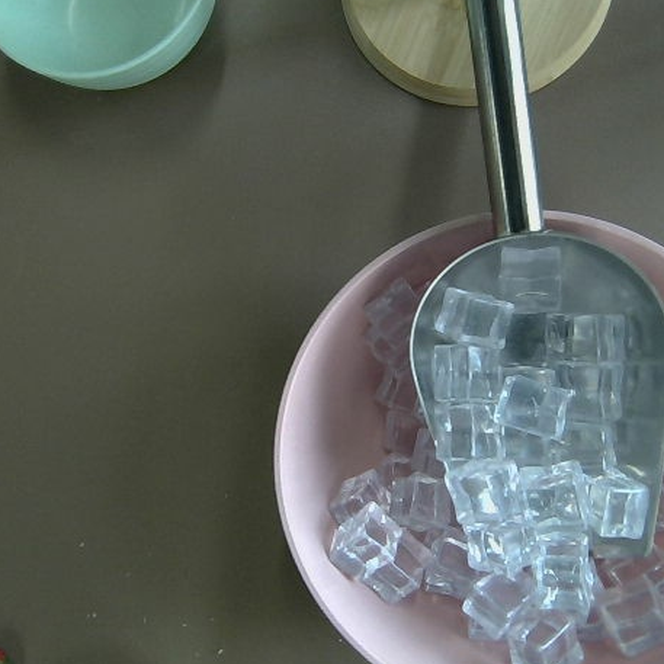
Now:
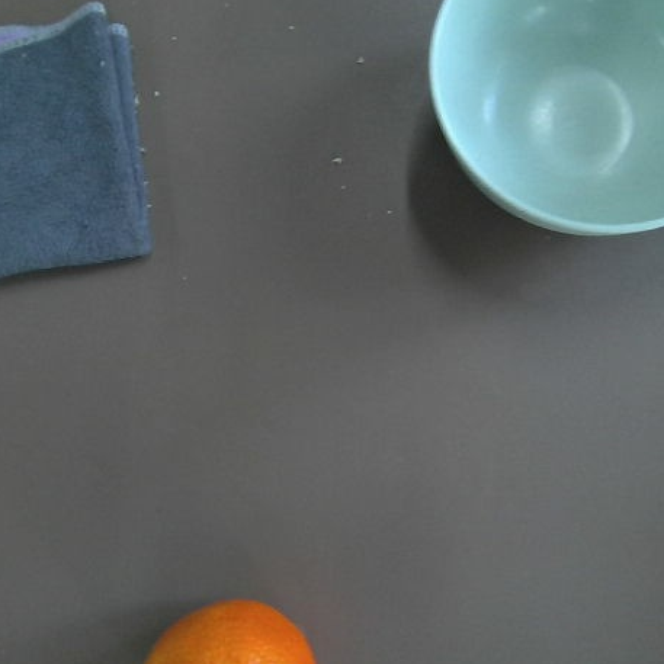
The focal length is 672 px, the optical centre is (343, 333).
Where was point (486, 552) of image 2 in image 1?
[6, 325]
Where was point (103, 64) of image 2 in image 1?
out of view
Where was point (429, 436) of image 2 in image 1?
out of view
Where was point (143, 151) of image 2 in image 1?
out of view
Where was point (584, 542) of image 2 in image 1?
[75, 326]
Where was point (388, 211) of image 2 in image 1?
out of view
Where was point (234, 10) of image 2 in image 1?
out of view
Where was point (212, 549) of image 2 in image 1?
out of view
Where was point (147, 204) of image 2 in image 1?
out of view
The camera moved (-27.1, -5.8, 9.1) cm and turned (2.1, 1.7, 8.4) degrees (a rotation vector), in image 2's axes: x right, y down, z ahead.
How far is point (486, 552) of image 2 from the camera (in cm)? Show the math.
In image 1: (6, 325)
Lens distortion: small
Corrected for the turn = (6, 325) rotated by (-2.1, -1.7, -8.4) degrees = (-16, 401)
Shift in x = -16 - 486 = -502 px
Pixels from centre = -16 - 343 = -359 px
Depth = (focal length * move right - pixels from centre * move ahead) / shift = (672 * (-27.1) - (-359) * 9.1) / (-502) = (-18211.2 - (-3266.9)) / (-502) = -14944.3 / (-502) = 29.8 cm
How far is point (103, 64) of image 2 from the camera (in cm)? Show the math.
In image 1: out of view, so can't triangulate
Estimated depth ~ 32.9 cm
